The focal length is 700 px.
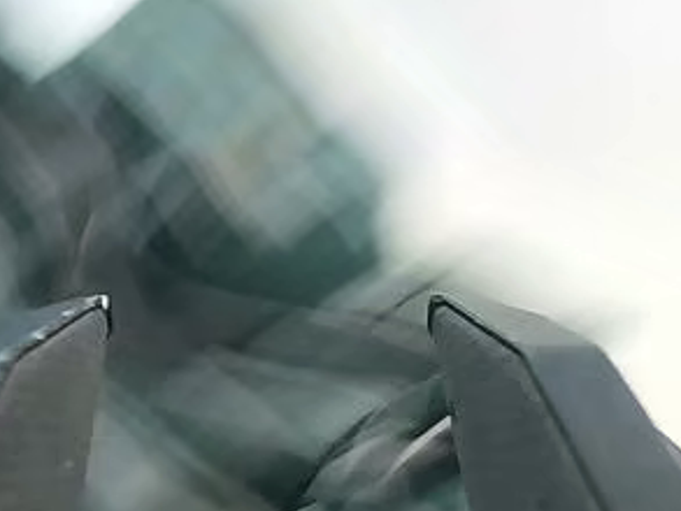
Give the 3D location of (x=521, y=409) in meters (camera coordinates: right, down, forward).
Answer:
(0.018, 0.015, 0.072)

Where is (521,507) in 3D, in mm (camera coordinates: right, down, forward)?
(17, 25, 70)

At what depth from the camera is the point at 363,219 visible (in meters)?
0.178

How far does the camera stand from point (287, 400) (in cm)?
15.4

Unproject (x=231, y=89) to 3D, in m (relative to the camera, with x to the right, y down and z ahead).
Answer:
(-0.032, -0.047, 0.203)

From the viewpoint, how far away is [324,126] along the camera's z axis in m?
0.196

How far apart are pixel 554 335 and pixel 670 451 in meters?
0.017

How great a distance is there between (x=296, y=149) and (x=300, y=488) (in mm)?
90

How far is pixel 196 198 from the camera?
0.181 m

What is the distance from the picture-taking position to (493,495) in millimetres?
75

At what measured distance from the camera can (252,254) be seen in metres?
0.173

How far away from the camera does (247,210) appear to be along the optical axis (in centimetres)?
17.8

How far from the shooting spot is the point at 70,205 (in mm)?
185

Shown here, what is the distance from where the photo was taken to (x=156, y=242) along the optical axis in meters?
0.177
